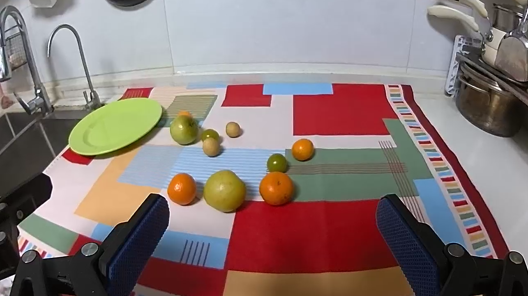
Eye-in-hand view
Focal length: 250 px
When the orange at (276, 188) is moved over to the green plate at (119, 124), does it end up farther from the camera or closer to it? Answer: farther
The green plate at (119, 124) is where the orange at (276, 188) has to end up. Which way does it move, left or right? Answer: left
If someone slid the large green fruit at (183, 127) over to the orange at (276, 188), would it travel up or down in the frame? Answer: down
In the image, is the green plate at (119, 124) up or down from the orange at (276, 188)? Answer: up
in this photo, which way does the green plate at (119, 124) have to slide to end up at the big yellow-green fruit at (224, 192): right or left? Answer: right
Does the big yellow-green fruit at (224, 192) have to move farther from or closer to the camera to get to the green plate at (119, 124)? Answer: farther
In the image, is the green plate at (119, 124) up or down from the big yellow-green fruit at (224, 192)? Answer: up
